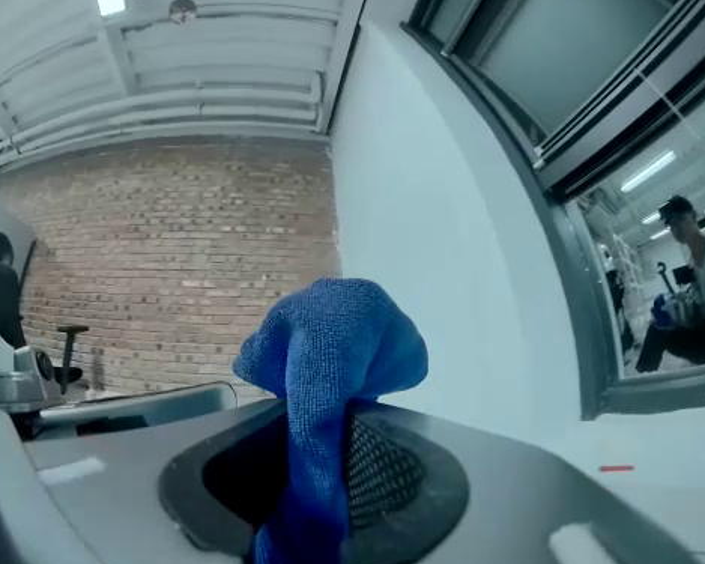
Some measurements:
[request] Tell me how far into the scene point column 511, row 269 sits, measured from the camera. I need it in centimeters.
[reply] 42.1
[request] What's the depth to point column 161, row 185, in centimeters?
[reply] 130.8
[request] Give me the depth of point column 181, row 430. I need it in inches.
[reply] 2.1
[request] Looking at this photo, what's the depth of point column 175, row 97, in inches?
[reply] 45.1
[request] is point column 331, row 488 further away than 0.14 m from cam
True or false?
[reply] false
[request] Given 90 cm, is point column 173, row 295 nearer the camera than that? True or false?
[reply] false
